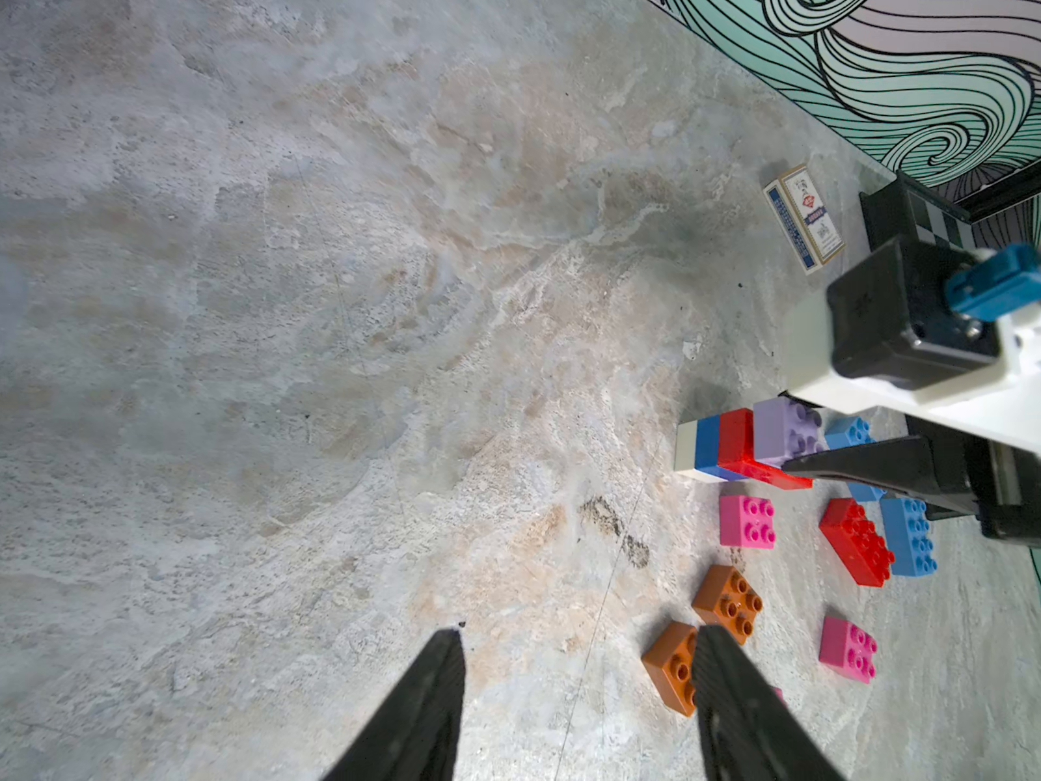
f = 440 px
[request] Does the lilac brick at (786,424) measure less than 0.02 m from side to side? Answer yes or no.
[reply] No
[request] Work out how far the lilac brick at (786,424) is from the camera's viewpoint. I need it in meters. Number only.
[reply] 0.244
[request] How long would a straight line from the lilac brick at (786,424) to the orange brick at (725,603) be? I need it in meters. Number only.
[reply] 0.111
